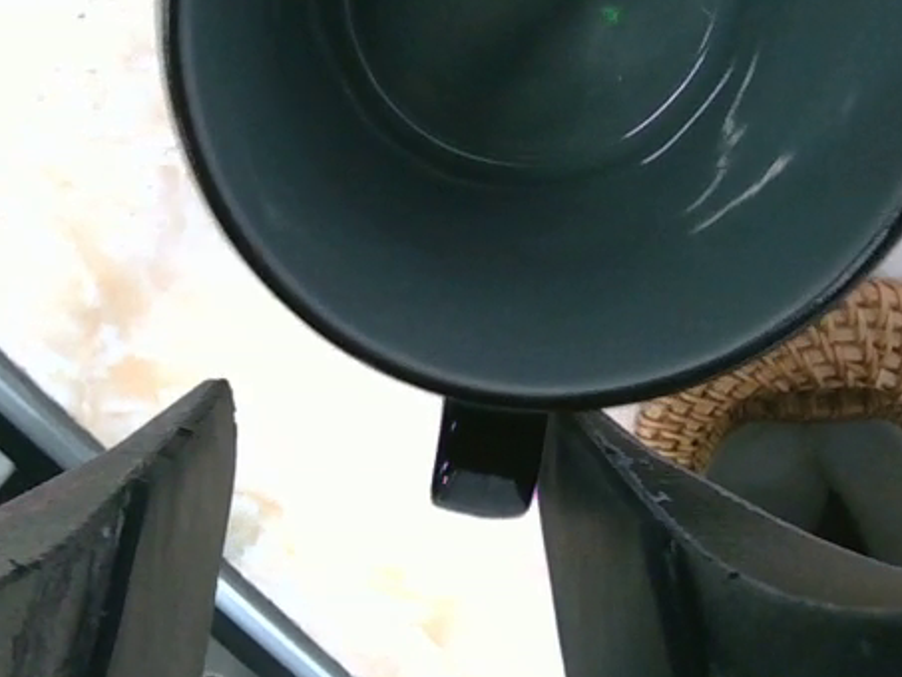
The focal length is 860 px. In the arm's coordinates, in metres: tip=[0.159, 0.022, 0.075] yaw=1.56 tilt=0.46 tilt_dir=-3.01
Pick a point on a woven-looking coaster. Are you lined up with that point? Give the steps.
Woven-looking coaster: at (901, 361)
Going straight down, the gripper lands at: (407, 255)
Offset right in the image ≈ 0.119 m
Offset up in the image ≈ -0.021 m
Image right, in the arm's axes = (cos(yaw), sin(yaw)) = (cos(1.56), sin(1.56)) = (0.011, 1.000)
Image up, in the arm's axes = (-sin(yaw), cos(yaw)) = (-1.000, 0.011)
Move = offset right * image right + offset up * image up = 0.119 * (0.011, 1.000) + (-0.021) * (-1.000, 0.011) = (0.022, 0.119) m
New position = tip + move = (0.159, 0.022) + (0.022, 0.119) = (0.181, 0.141) m
Length of the move = sqrt(0.022^2 + 0.119^2) = 0.121 m
Lined up (within 0.02 m)? 0.121 >= 0.02, so no
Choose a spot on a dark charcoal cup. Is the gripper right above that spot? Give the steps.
Dark charcoal cup: at (578, 32)
Going straight down, the gripper lands at: (407, 255)
Offset right in the image ≈ 0.034 m
Offset up in the image ≈ 0.055 m
Image right, in the arm's axes = (cos(yaw), sin(yaw)) = (cos(1.56), sin(1.56)) = (0.011, 1.000)
Image up, in the arm's axes = (-sin(yaw), cos(yaw)) = (-1.000, 0.011)
Move = offset right * image right + offset up * image up = 0.034 * (0.011, 1.000) + 0.055 * (-1.000, 0.011) = (-0.055, 0.035) m
New position = tip + move = (0.159, 0.022) + (-0.055, 0.035) = (0.104, 0.057) m
Length of the move = sqrt((-0.055)^2 + 0.035^2) = 0.065 m
Lined up (within 0.02 m)? 0.065 >= 0.02, so no
